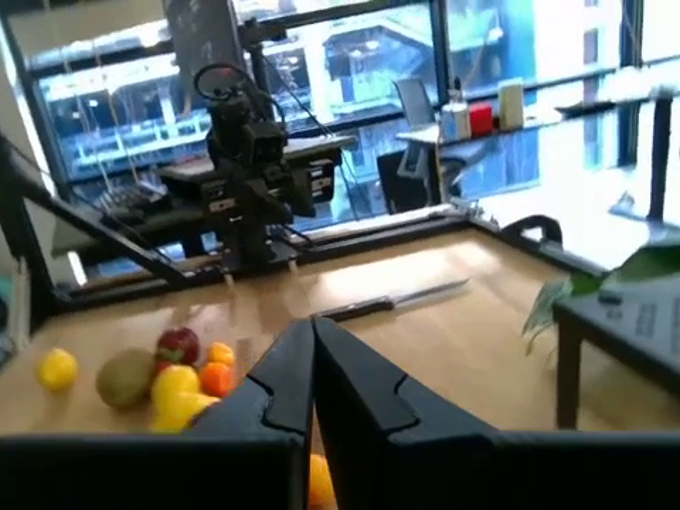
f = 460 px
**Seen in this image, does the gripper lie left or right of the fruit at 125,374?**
right

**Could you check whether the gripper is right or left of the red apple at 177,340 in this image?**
right

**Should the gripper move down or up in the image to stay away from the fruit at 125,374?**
up

